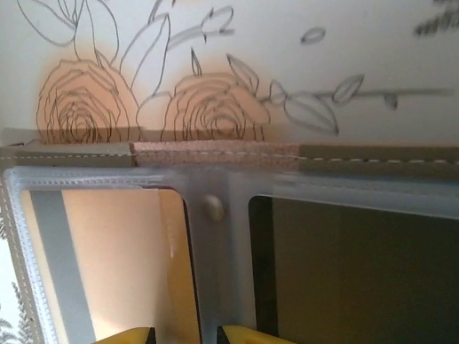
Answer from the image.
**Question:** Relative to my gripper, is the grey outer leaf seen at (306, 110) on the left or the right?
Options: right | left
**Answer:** right

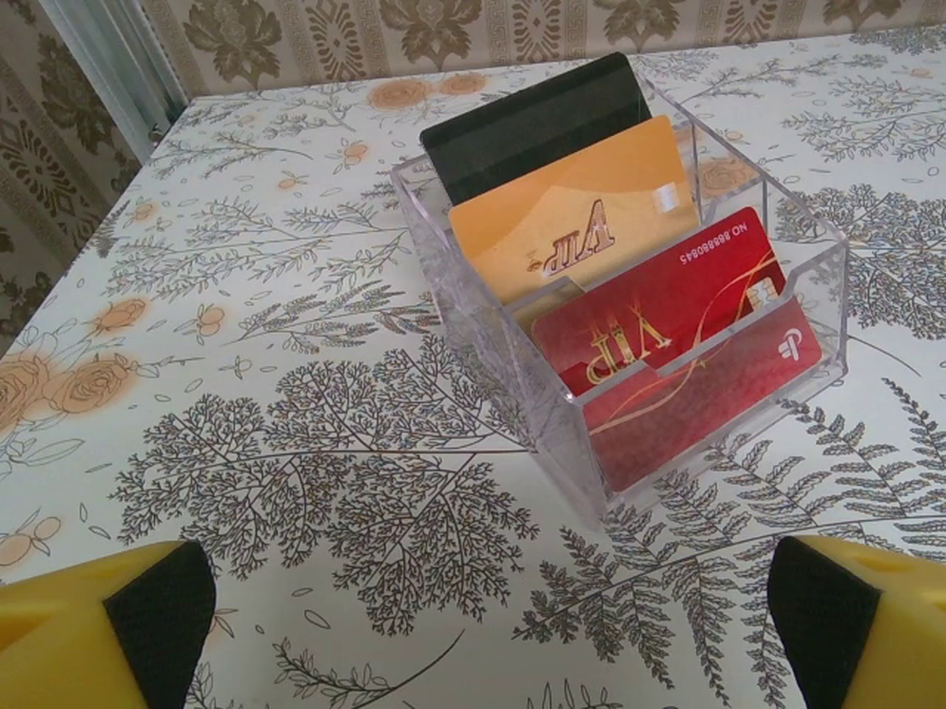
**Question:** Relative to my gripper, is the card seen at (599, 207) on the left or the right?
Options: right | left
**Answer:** right

